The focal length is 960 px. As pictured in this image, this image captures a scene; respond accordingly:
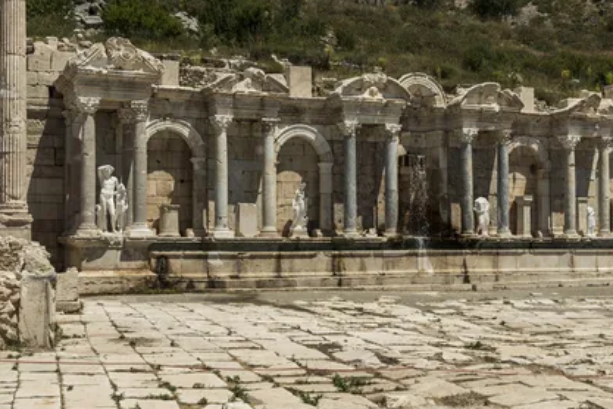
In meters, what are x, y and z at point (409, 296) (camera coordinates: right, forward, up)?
(2.22, 20.54, -1.98)

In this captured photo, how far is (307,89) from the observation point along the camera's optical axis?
2671 cm

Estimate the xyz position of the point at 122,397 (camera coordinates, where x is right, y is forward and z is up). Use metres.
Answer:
(-1.55, 8.18, -1.64)

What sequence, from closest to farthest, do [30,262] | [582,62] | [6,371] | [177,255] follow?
[6,371] → [30,262] → [177,255] → [582,62]

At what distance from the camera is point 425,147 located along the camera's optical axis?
1124 inches

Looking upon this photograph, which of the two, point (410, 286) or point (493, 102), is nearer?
point (410, 286)

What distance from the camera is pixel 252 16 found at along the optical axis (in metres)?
45.1

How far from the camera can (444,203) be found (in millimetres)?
28145

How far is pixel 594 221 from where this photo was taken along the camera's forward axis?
2971 centimetres

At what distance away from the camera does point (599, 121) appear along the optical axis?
29.4 m

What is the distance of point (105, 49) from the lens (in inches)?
902

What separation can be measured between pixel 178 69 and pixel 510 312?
40.3 ft

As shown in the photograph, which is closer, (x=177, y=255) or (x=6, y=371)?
(x=6, y=371)

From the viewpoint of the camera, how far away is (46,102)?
80.0 feet

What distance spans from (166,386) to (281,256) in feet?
45.7

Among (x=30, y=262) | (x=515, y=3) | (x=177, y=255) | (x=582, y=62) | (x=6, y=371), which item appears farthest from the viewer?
(x=515, y=3)

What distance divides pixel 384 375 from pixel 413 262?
14737mm

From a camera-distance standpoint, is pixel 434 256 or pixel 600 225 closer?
pixel 434 256

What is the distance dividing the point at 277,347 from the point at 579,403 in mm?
4646

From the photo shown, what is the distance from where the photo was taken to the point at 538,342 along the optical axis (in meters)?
12.5

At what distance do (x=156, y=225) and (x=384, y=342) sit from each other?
13630 millimetres

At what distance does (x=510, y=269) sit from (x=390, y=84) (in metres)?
6.05

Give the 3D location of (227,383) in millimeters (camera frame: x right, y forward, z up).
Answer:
(-744, 9013, -1677)
